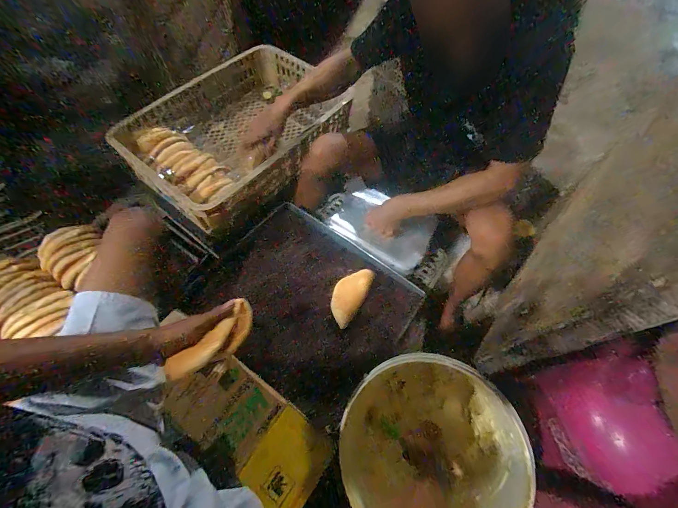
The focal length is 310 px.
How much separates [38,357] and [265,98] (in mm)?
898

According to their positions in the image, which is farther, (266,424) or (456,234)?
(456,234)

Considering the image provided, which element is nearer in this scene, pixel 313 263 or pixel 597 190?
pixel 313 263

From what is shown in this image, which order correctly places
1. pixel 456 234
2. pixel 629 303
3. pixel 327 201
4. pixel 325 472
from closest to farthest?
1. pixel 629 303
2. pixel 325 472
3. pixel 456 234
4. pixel 327 201

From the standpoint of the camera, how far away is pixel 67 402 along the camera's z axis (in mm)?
422

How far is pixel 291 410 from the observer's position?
0.608 meters

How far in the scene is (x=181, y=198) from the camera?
826mm

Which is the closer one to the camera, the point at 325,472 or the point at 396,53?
the point at 325,472

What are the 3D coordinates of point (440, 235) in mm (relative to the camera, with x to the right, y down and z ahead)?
(252, -46, 762)

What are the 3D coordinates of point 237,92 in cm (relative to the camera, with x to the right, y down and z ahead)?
(-31.4, -50.0, 95.1)

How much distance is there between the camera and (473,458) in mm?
730

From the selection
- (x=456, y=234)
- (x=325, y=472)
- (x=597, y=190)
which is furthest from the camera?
(x=597, y=190)

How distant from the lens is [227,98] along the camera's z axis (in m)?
0.963

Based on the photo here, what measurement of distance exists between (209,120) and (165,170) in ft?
0.793

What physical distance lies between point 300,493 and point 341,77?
93.0 cm

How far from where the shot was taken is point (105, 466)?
12.68 inches

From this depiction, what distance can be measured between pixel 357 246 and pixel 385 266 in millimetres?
94

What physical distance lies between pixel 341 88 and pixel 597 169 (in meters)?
1.016

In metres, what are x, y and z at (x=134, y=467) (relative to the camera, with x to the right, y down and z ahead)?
(-0.233, 0.243, 0.349)

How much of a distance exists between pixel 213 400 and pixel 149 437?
0.536 feet

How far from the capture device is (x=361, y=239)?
836mm

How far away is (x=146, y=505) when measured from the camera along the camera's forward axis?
34.5 centimetres

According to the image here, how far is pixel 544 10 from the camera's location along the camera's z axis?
0.983m
